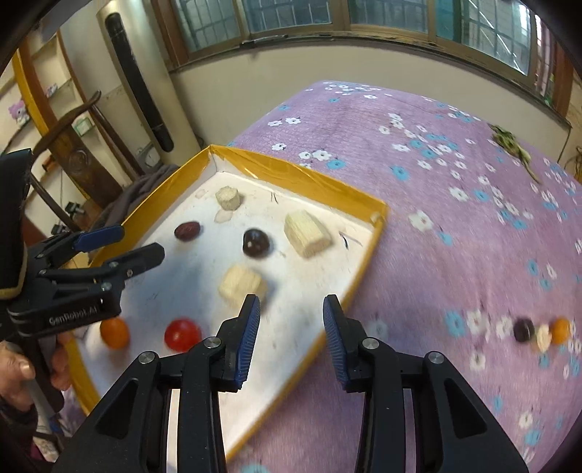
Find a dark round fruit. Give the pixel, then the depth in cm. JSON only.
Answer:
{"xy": [256, 243], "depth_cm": 19.2}

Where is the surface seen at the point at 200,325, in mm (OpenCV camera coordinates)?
(-77, 71, 173)

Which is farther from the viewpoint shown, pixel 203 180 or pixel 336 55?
pixel 336 55

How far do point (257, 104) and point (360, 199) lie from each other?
1.463 meters

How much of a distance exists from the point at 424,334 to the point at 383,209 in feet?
0.355

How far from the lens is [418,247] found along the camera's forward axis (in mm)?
187

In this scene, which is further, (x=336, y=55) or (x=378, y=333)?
(x=336, y=55)

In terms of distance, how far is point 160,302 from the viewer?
18.8cm

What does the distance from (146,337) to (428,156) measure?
0.409 m

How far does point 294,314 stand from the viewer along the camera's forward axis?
0.172 metres

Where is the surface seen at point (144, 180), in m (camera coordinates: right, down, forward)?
(-0.550, -0.235, 0.696)

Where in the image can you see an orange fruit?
(560, 330)

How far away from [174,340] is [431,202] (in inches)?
11.23

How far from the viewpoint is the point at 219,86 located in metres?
1.267

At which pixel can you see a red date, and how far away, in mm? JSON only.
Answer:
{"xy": [187, 230], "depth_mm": 217}

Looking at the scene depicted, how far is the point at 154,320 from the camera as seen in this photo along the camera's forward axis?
0.178 metres

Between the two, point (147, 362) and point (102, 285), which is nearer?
point (147, 362)

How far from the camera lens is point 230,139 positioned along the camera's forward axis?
1.722 meters

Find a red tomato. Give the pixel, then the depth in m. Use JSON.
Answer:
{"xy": [183, 334], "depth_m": 0.146}

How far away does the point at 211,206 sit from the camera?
0.248 m

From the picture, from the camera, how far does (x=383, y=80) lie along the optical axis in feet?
2.720
